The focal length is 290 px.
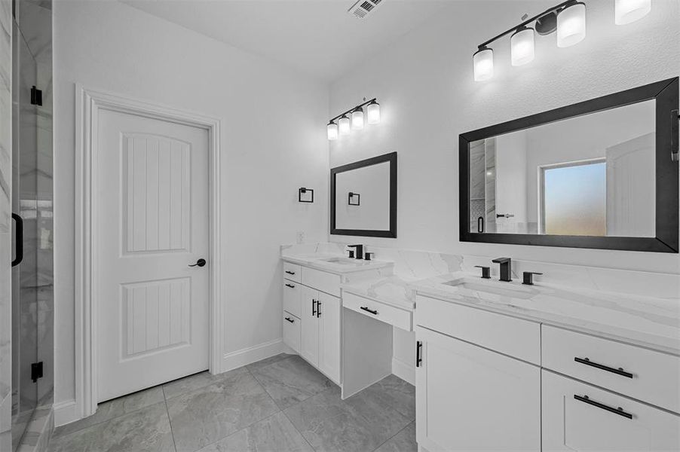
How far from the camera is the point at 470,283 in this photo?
5.59 feet

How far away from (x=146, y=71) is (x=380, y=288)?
2237 millimetres

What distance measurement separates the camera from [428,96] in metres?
2.11

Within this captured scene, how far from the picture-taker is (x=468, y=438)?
1.31 meters

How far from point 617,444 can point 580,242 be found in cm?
86

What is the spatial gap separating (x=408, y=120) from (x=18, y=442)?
114 inches

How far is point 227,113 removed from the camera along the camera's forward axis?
2.43 metres

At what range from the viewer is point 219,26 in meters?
2.21

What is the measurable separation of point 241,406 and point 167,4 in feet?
9.09

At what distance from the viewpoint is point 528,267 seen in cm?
160

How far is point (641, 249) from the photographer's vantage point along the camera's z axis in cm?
127

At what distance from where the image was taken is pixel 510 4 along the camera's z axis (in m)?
1.68

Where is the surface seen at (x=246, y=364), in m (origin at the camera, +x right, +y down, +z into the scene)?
(-0.80, 1.19, 2.51)

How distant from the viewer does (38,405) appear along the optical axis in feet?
5.26

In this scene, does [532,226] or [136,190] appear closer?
[532,226]

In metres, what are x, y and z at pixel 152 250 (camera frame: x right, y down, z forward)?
(-1.39, 0.18, 2.17)

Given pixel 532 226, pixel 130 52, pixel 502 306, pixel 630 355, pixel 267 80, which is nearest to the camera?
pixel 630 355

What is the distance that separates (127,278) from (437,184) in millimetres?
2298

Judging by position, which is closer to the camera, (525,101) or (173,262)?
(525,101)

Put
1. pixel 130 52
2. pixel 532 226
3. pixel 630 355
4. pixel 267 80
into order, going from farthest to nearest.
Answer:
pixel 267 80 → pixel 130 52 → pixel 532 226 → pixel 630 355

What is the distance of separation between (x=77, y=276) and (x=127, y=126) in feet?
3.48

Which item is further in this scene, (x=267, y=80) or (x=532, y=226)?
(x=267, y=80)

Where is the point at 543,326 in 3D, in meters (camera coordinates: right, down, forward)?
(0.75, 0.37, 1.08)
